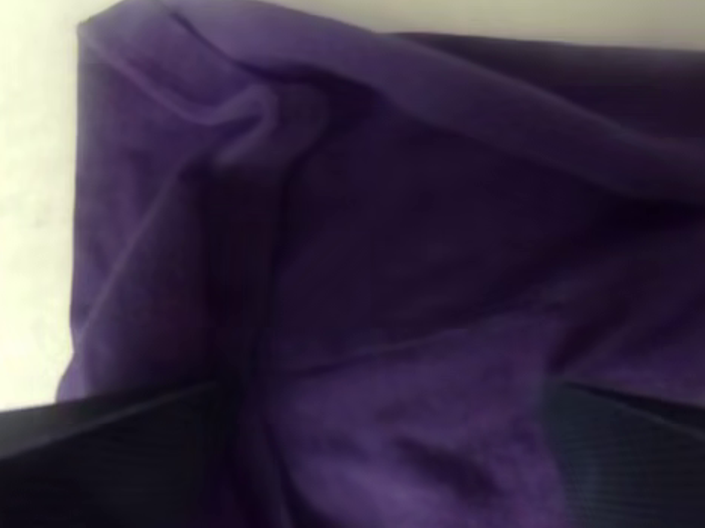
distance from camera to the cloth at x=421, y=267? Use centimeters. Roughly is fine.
12 centimeters or so.
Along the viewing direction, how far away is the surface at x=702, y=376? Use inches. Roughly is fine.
About 5 inches.
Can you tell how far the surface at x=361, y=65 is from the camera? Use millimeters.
The surface at x=361, y=65 sits about 126 millimeters away.
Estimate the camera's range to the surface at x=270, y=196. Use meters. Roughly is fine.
The camera is 0.12 meters from the surface at x=270, y=196.
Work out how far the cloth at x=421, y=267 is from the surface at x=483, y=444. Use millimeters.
Somewhere around 44 millimeters.
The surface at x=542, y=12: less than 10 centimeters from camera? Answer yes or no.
No.
